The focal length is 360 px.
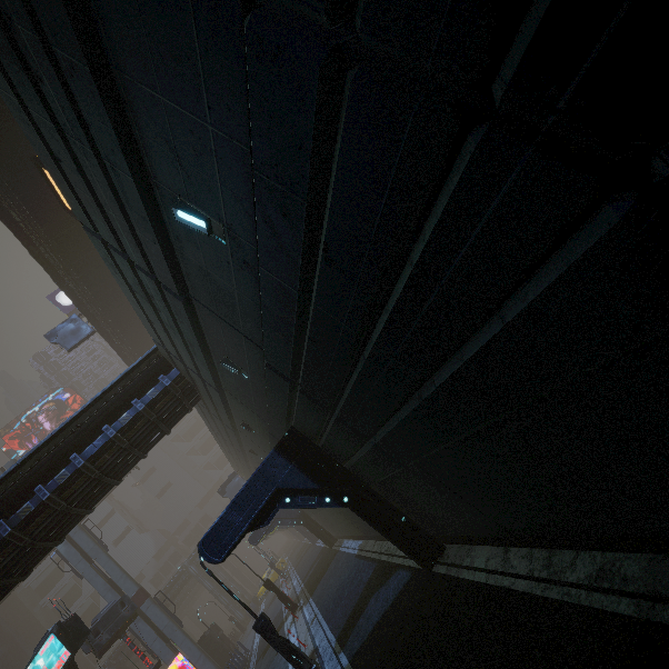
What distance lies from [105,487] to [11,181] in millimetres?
15008

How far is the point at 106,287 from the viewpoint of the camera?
24989 millimetres

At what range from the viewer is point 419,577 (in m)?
9.34

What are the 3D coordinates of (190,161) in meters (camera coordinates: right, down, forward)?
(-1.85, -2.21, 4.48)

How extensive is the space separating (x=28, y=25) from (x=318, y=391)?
6473mm

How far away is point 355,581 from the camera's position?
14.4 meters

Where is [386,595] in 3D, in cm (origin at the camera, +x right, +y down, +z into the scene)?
(150, 765, 1061)

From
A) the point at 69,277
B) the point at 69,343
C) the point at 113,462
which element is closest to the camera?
the point at 113,462

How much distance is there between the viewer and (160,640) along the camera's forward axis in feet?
92.6

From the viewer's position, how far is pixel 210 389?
13891 millimetres

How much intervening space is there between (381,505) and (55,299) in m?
63.5

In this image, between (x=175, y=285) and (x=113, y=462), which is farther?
(x=113, y=462)

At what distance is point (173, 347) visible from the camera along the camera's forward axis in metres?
12.5

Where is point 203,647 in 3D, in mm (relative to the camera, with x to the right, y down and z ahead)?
(-12245, 29148, 33384)

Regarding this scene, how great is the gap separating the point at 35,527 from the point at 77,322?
20855 mm

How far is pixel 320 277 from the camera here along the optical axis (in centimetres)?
417

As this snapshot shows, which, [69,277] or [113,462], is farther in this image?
[69,277]

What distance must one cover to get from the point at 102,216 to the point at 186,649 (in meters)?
35.1

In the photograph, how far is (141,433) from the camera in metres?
14.3

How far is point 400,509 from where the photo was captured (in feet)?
33.2

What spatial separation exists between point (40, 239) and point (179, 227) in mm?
19386

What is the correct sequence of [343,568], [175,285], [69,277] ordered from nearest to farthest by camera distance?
[175,285], [343,568], [69,277]

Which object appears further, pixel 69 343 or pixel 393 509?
pixel 69 343
